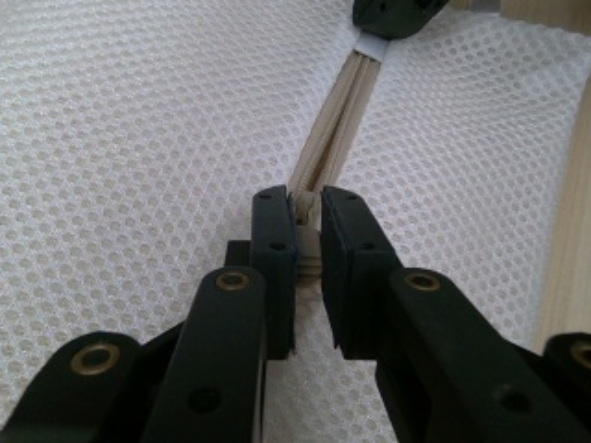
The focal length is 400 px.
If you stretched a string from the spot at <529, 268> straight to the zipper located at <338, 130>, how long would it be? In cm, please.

Roughly 8.0 centimetres.

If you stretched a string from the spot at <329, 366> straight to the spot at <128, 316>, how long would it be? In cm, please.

Roughly 5.8 centimetres.

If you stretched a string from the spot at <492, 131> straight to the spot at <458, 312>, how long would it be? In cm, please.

Roughly 10.8 centimetres.

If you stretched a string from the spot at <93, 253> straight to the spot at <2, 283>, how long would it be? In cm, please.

Roughly 2.4 centimetres.

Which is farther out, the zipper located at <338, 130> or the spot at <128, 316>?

The zipper located at <338, 130> is farther.

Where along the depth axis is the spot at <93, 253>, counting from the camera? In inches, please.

4.4 inches.

